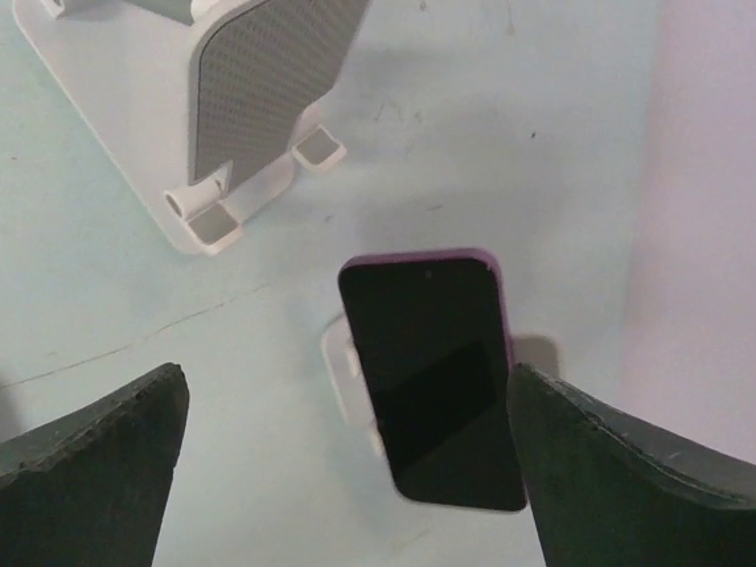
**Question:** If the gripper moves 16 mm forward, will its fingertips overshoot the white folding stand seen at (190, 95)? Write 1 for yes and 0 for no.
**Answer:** 0

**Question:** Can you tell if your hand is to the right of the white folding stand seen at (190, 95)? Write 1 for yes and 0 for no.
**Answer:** 1

